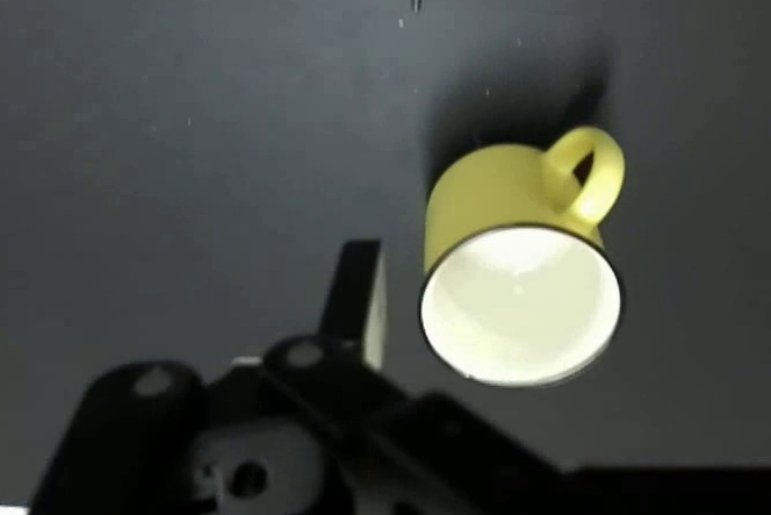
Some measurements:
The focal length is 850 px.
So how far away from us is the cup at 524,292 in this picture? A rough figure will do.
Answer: around 39 centimetres
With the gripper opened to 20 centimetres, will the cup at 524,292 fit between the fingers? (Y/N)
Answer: Y
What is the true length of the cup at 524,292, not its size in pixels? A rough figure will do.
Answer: around 12 centimetres
